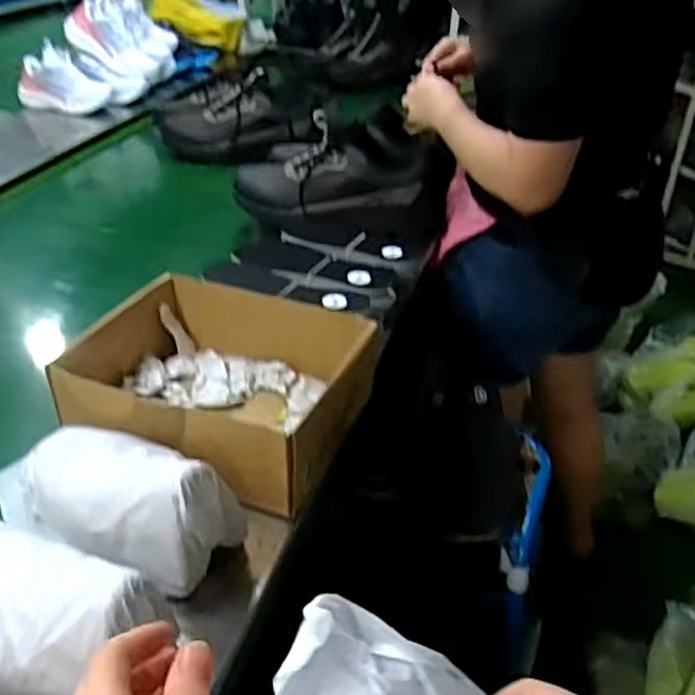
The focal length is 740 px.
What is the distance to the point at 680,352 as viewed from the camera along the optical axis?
1.743 metres

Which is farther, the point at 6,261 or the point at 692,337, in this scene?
the point at 692,337

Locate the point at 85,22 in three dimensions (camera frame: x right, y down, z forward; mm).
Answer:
(-587, -727, 1665)

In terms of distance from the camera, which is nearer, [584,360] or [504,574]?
[504,574]

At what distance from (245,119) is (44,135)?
47.4cm

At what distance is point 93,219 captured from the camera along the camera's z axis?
1327 mm

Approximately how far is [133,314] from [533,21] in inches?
22.78

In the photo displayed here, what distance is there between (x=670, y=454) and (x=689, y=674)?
0.599 metres

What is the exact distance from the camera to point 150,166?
69.31 inches

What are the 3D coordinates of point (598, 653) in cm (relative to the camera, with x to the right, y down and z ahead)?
(44.3, 53.9, 131.8)

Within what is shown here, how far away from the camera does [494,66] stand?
934 mm

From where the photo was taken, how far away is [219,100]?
4.997 feet

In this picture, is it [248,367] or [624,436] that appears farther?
[624,436]

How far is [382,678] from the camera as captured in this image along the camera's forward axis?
12.85 inches

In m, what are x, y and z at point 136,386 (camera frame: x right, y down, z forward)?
(-0.229, 0.043, 0.801)

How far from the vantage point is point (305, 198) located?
3.815ft

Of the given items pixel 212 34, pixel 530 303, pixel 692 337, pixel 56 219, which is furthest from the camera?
pixel 212 34

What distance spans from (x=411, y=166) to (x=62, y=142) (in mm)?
818

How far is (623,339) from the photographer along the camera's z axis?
7.047 feet

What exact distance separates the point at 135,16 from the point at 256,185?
0.860 meters

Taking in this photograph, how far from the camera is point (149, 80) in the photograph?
1.717 meters

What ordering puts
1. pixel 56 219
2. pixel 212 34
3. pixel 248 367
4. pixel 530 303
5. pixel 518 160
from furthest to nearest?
pixel 212 34, pixel 56 219, pixel 530 303, pixel 518 160, pixel 248 367

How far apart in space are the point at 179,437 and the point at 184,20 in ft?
5.819
